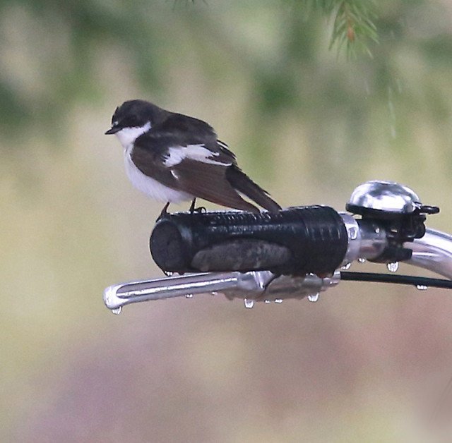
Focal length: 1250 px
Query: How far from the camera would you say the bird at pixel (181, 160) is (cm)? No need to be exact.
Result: roughly 79cm
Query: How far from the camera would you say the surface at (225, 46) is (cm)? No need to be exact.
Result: roughly 91cm
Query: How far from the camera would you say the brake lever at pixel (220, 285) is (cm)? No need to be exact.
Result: roughly 73cm
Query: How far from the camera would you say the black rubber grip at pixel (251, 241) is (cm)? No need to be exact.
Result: roughly 71cm
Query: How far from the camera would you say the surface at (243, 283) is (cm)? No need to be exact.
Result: roughly 74cm
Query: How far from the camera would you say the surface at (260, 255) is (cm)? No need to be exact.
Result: roughly 71cm
